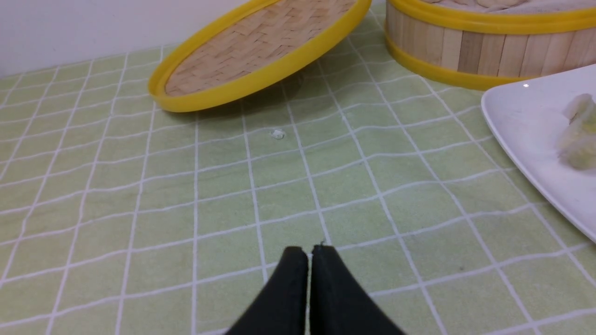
The z-distance from the camera to the steamer basket at column 465, row 50 is 39.3 cm.
From the lens, the plate at column 526, row 120 is about 35.2 cm away.
Seen from the camera, of point column 91, row 46 and point column 347, row 108 the further one is point column 91, row 46.
